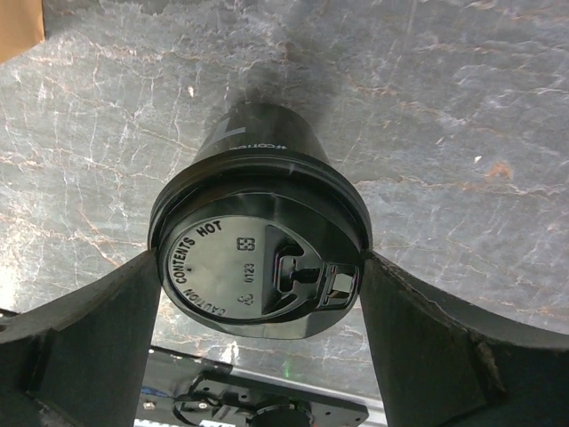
Input: Please estimate how far the spot at <1, 185> lies from the takeout coffee at <244, 258>.
Output: 7.6 inches.
Input: Please estimate how far the spot at <139, 68> lies from the spot at <357, 153>.
Output: 5.5 inches.
Input: Please estimate how far the spot at <35, 155> lies from the spot at <481, 276>.
Output: 13.6 inches.
